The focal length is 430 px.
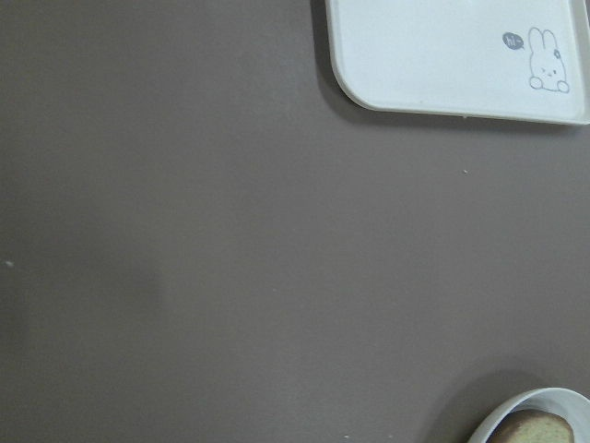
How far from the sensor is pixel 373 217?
12.21 inches

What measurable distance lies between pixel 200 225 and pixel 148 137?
0.190ft

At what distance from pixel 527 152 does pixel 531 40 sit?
0.380 feet

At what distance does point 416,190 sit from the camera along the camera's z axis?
331 millimetres

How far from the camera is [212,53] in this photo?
266 mm

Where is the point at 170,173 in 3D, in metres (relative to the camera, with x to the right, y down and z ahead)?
(-0.072, -0.029, 0.247)

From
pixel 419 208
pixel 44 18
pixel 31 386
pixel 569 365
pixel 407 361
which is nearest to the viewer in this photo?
pixel 31 386

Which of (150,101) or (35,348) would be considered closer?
(35,348)

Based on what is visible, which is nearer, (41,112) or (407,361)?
(41,112)

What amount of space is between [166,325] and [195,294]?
0.89 inches

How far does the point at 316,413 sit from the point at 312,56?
238 millimetres

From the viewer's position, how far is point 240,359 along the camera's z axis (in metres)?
0.25

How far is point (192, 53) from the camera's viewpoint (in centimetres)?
26.0

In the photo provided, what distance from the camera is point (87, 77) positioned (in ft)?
0.76

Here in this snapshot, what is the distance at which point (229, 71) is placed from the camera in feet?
0.89

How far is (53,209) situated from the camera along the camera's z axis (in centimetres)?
21.8

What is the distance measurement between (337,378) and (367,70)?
220 mm

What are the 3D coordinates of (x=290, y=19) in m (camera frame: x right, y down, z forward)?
(-0.003, -0.140, 0.294)

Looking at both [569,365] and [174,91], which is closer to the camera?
[174,91]

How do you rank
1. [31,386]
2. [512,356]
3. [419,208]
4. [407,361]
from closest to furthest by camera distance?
[31,386] < [407,361] < [419,208] < [512,356]

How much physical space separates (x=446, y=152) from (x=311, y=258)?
15.5cm

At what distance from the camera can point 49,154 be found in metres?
0.22

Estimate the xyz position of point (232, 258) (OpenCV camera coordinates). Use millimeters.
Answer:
(-38, 21, 258)
